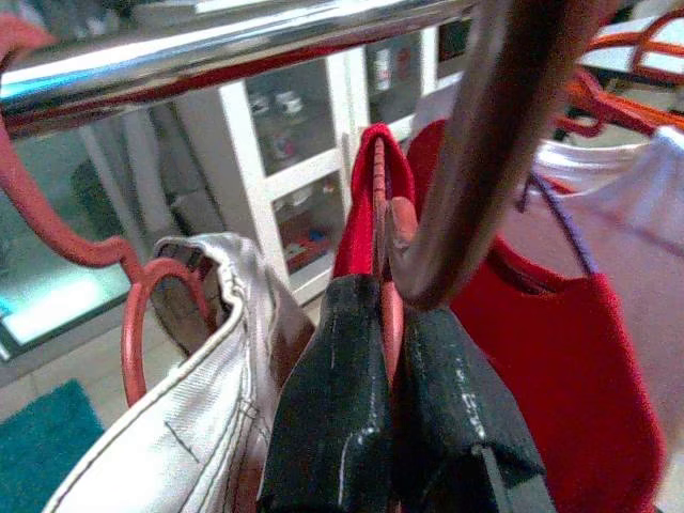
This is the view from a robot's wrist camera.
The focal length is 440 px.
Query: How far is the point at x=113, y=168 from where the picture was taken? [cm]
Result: 104.8 cm.
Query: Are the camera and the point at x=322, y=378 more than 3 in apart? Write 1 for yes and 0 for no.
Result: 0
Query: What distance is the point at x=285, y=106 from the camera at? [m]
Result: 0.972 m.
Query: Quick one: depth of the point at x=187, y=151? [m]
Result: 1.012 m.
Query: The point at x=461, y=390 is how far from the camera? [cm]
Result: 6.1 cm.
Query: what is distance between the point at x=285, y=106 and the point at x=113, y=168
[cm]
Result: 45.1 cm.
